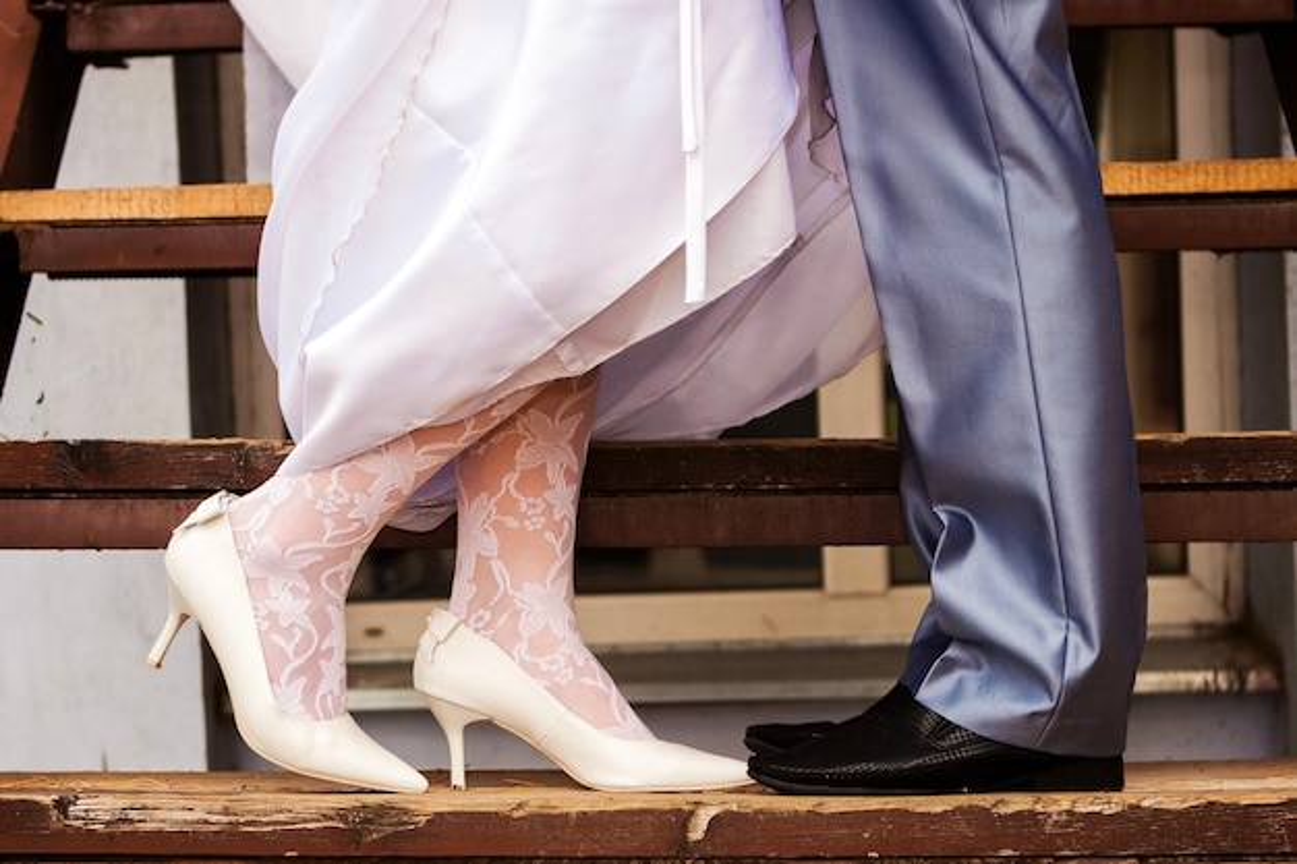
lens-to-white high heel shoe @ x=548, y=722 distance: 2.02 m
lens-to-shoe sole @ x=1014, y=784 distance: 1.93 m
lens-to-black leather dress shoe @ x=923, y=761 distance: 1.92 m
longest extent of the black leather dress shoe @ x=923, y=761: 0.28 m
